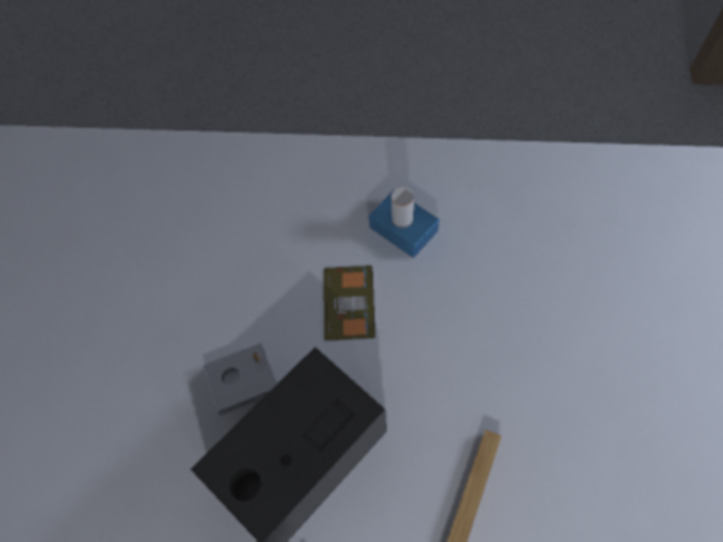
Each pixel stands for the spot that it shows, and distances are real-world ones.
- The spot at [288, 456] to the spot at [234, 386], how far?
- 12.1 cm
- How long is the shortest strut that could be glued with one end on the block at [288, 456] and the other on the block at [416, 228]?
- 16.1 cm
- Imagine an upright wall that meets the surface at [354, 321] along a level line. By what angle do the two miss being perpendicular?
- 0°
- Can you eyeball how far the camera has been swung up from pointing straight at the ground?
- 28°
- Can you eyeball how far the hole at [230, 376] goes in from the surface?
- 1.0 cm
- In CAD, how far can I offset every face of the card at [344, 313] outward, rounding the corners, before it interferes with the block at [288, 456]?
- 3.6 cm
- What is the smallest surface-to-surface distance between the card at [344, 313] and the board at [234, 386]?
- 5.9 cm
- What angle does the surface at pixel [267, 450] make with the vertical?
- 90°
